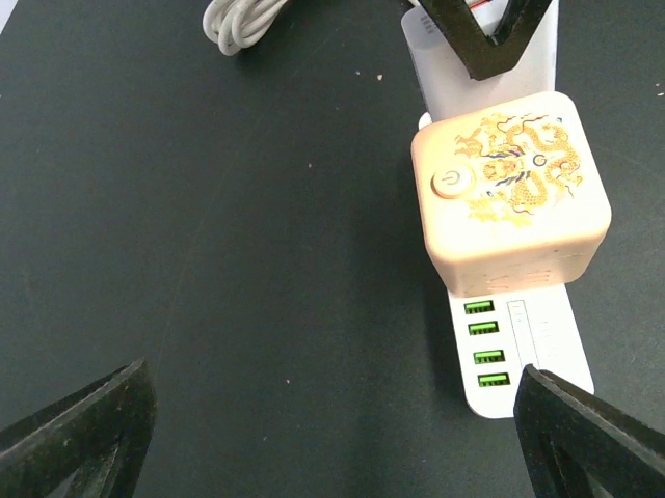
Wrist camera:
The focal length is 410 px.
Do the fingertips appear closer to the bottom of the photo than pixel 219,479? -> No.
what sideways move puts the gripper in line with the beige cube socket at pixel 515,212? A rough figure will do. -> Right: 6 centimetres.
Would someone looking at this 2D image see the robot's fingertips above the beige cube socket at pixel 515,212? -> No.
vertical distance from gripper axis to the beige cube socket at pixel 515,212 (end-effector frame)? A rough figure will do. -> Up: 3 centimetres.
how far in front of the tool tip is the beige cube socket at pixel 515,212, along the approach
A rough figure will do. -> 5 centimetres.
